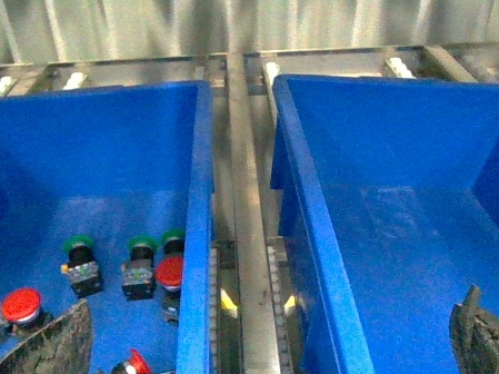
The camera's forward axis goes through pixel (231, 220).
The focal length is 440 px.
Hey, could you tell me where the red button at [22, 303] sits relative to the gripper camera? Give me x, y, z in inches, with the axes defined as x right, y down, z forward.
[-8.9, 3.5, 18.8]
